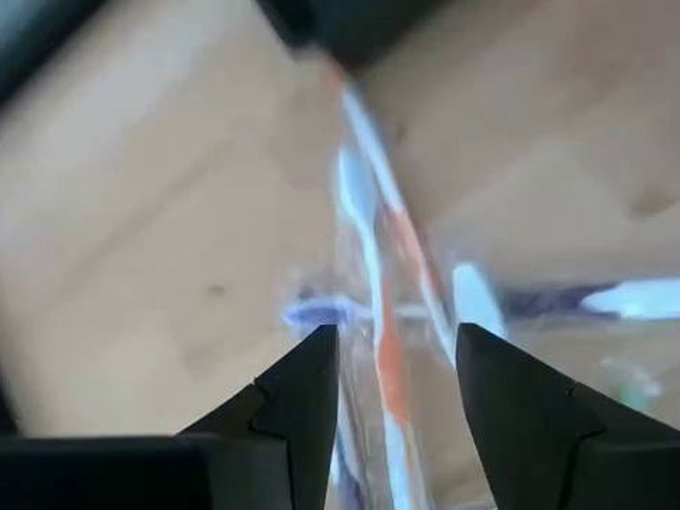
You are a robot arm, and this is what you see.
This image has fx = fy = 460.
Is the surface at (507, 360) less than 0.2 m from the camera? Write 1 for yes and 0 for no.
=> 1
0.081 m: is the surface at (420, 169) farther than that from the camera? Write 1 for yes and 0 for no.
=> 1
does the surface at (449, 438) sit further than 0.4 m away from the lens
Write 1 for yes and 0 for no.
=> 0
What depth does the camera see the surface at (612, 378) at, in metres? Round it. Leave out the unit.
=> 0.16
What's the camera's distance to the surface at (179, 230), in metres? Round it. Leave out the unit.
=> 0.23
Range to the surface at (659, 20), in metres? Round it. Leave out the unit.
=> 0.16
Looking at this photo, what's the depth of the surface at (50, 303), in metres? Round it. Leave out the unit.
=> 0.26
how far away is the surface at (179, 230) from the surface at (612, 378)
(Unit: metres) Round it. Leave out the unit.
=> 0.20
